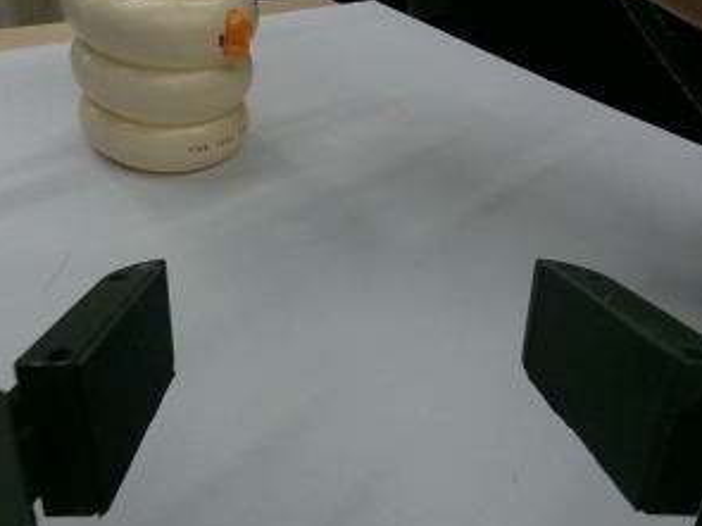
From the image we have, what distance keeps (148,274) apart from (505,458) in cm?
17.7

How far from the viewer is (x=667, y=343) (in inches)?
2.95

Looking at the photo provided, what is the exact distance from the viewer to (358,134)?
1.274ft

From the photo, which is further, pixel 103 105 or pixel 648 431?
pixel 103 105

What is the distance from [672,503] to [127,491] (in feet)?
0.52

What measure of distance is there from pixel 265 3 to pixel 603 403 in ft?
2.19

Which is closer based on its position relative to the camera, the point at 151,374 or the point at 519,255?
the point at 151,374

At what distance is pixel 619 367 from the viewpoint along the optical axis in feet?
0.27

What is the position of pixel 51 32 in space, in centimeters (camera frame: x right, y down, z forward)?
(-28.3, -21.8, 45.9)

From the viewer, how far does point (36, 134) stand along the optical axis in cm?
30.4

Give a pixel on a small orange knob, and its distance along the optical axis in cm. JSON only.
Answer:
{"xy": [236, 32], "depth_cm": 25.9}

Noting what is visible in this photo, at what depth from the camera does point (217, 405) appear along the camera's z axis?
0.20 m

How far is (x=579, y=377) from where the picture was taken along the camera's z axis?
0.297ft

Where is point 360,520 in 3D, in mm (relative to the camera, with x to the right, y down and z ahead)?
(3, 89, 181)

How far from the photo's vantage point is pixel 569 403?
94mm

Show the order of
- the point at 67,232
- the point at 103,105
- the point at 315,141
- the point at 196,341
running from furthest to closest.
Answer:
the point at 315,141 > the point at 103,105 > the point at 67,232 > the point at 196,341

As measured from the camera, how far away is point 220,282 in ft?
0.81
